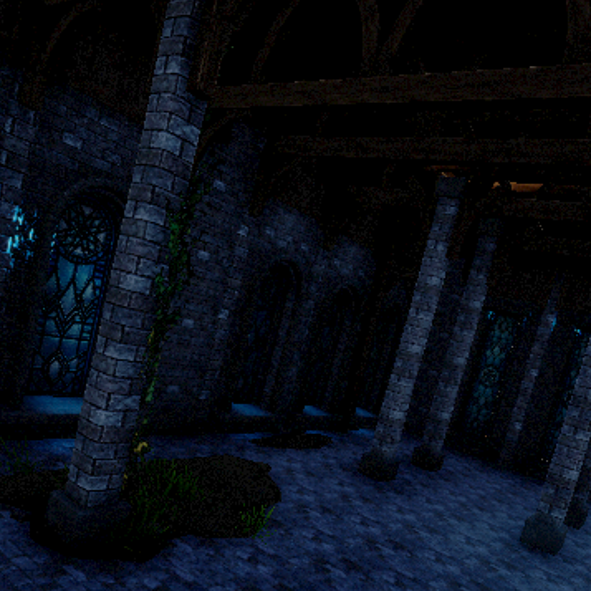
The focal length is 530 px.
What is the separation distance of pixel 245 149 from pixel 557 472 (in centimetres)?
944

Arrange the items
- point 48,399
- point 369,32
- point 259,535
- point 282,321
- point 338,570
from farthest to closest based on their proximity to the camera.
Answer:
point 282,321 → point 48,399 → point 369,32 → point 259,535 → point 338,570

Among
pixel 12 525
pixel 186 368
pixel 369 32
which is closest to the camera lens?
pixel 12 525

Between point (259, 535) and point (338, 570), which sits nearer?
point (338, 570)

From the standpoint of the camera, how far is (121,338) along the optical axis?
6137 mm

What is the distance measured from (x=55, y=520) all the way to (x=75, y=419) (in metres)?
3.67

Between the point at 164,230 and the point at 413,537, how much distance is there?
6.63 meters

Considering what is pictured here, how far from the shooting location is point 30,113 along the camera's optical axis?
348 inches

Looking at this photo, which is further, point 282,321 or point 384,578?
point 282,321

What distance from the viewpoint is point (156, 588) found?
546cm

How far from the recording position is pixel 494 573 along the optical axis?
7.95m

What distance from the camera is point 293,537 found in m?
7.66

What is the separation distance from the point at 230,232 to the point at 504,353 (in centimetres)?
1183

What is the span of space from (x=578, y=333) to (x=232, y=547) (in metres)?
15.3

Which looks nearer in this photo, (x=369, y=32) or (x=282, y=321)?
(x=369, y=32)

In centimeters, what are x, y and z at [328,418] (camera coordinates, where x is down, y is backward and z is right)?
(387, -1602, 105)

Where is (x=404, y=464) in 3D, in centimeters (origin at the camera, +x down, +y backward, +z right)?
(491, -1453, 317)

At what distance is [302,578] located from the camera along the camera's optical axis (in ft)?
21.0

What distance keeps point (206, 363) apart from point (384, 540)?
5913 millimetres

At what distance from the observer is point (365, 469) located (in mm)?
12282

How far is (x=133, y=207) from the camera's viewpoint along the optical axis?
6.34m

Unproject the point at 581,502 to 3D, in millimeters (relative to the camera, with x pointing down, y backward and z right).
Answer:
(5111, -12035, 7095)

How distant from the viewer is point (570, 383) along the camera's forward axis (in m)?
17.4
